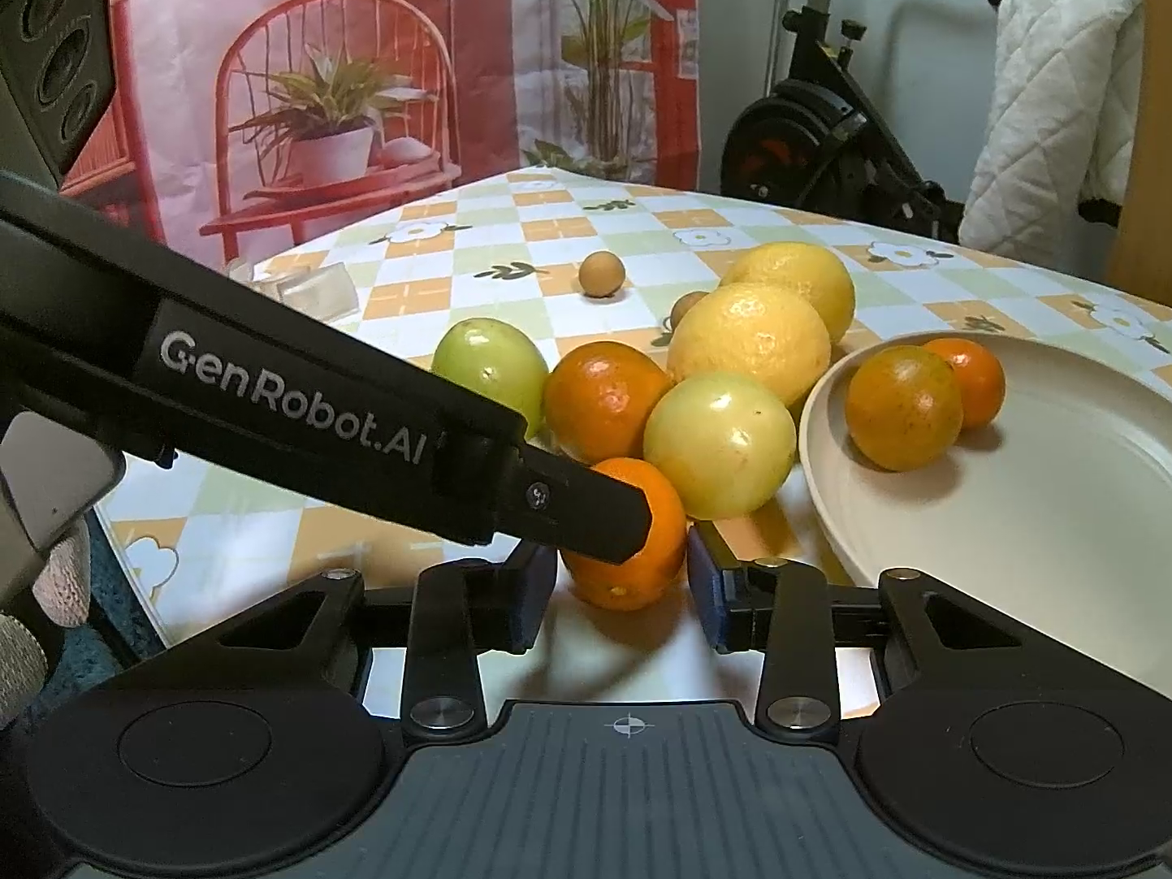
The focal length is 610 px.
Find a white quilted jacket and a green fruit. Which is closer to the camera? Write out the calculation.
White quilted jacket: pixel (1062, 120), depth ≈ 56.7 cm
Green fruit: pixel (485, 355), depth ≈ 21.0 cm
Depths: 21.0 < 56.7
Closer to the camera: green fruit
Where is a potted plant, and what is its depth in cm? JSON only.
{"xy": [331, 106], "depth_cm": 81.7}
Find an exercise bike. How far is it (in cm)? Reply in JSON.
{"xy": [814, 145], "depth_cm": 117.1}
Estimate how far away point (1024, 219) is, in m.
0.66
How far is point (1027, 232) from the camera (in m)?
0.67
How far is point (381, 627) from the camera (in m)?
0.08
